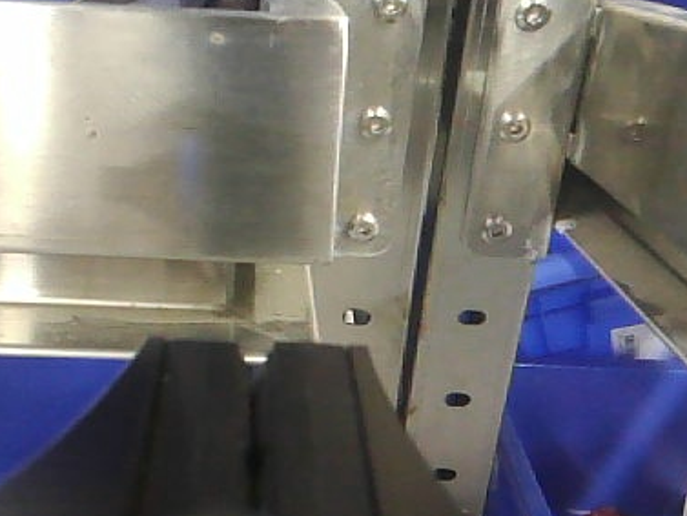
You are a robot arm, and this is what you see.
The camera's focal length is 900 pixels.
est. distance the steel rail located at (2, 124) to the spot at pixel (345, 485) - 7.0 in.
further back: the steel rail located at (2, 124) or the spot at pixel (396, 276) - The spot at pixel (396, 276).
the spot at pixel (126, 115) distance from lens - 9.1 in.
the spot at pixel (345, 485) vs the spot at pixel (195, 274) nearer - The spot at pixel (345, 485).
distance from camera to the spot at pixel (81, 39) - 8.6 in.
